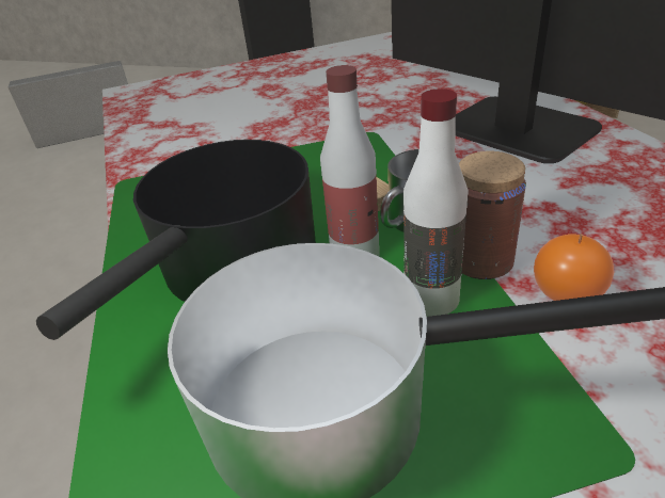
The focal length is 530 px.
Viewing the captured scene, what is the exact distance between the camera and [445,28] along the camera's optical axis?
2.976 ft

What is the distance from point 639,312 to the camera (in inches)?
14.25

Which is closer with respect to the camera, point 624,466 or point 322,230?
point 624,466

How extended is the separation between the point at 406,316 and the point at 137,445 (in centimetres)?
26.4

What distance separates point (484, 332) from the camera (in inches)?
15.25

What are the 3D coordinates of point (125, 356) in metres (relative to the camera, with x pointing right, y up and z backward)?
(-0.217, -0.113, -0.555)

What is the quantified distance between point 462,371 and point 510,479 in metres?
0.110

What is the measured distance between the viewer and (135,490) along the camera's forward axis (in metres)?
0.435

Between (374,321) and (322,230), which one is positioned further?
(322,230)

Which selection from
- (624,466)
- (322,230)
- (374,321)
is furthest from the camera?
(322,230)

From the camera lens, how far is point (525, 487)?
408 mm

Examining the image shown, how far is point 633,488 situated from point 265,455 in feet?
0.922

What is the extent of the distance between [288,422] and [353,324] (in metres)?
0.119

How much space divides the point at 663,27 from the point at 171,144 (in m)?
0.779

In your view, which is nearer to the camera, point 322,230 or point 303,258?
point 303,258

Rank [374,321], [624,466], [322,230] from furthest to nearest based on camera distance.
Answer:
[322,230] > [374,321] > [624,466]

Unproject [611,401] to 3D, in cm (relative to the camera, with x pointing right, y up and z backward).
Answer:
(24.4, -13.4, -46.4)

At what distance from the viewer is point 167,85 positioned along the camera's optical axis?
48.52 inches

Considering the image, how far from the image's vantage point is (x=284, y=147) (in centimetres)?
66.1

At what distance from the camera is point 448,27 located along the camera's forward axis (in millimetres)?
901

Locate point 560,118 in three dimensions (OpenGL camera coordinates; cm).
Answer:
(38.5, 21.9, -89.3)

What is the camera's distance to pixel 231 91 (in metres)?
1.167

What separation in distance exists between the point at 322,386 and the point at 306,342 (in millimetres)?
59
